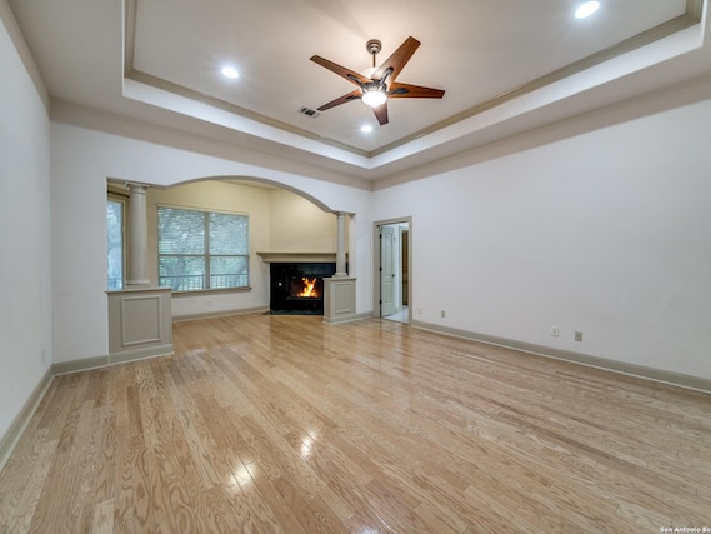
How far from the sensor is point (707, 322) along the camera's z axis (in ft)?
8.38

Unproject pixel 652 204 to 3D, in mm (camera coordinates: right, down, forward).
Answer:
(3138, -656, 2822)

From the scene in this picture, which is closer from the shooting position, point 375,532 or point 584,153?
point 375,532

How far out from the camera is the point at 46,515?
1442mm

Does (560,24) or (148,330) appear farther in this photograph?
(148,330)

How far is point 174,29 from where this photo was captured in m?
2.56

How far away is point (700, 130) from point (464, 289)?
3004mm

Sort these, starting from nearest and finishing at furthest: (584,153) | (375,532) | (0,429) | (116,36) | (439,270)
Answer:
1. (375,532)
2. (0,429)
3. (116,36)
4. (584,153)
5. (439,270)

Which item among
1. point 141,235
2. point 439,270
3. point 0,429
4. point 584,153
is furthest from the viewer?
point 439,270

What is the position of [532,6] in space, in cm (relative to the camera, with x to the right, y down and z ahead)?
(143, -209, 220)

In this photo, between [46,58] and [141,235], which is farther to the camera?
[141,235]

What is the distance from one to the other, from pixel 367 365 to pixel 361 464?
1635mm

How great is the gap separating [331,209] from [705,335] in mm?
5261

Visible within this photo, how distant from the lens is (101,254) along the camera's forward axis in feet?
11.4

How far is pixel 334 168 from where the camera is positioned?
214 inches

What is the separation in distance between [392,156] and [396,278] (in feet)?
9.56

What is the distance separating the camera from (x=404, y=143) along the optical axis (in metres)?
4.75

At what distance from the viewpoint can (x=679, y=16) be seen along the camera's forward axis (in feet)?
7.36

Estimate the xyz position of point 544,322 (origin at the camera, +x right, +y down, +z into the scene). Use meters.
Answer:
(2.51, 0.73, 3.61)

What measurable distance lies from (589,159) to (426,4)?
8.48ft

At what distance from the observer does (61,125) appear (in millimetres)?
3250

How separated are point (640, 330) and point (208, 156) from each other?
5.82 metres

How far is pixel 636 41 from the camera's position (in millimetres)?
2480
